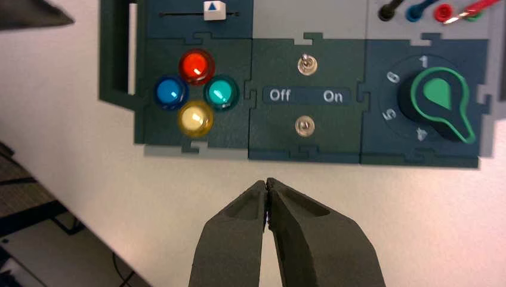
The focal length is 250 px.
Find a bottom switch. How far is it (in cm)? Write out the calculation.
Position in the image: (304, 126)
Edge pixels: (304, 115), (304, 137)
Span in pixels = 137 - 115 = 22 px
Physical span ≈ 1.9 cm
Depth = focal length · physical span / span in pixels = 250 · 1.9 / 22 = 21.6 cm
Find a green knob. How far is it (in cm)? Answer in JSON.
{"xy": [440, 98], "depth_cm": 19.4}
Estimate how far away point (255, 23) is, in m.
0.225
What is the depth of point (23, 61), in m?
0.337
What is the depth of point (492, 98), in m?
0.210
